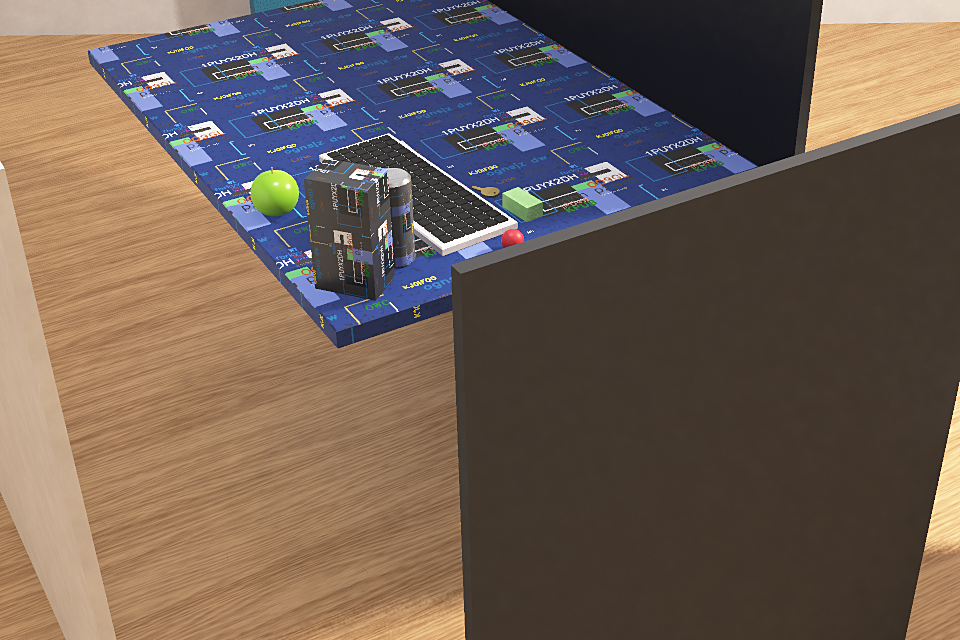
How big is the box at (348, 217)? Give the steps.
Actual span: about 18.1 cm
Endpoints: (345, 162), (353, 295)
Span in pixels = sqrt((353 - 345)^2 + (295 - 162)^2) = 133 px
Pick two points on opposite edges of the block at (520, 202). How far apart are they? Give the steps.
Actual span: about 6.6 cm
Endpoints: (503, 193), (541, 215)
Span in pixels = sqrt((541 - 503)^2 + (215 - 193)^2) = 44 px
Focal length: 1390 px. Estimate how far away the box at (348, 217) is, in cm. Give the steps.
Distance from the camera = focal length * actual span / span in pixels = 1390 * 18.1 / 133 = 189.2 cm
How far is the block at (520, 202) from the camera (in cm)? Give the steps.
Distance from the camera = focal length * actual span / span in pixels = 1390 * 6.6 / 44 = 208.5 cm
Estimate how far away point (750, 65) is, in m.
2.11
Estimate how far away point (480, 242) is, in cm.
199.4
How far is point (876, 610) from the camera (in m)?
2.14
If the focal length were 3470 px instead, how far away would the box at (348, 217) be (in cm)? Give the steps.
Distance from the camera = focal length * actual span / span in pixels = 3470 * 18.1 / 133 = 472.2 cm
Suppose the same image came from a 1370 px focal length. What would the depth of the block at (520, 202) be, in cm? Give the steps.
Distance from the camera = focal length * actual span / span in pixels = 1370 * 6.6 / 44 = 205.5 cm
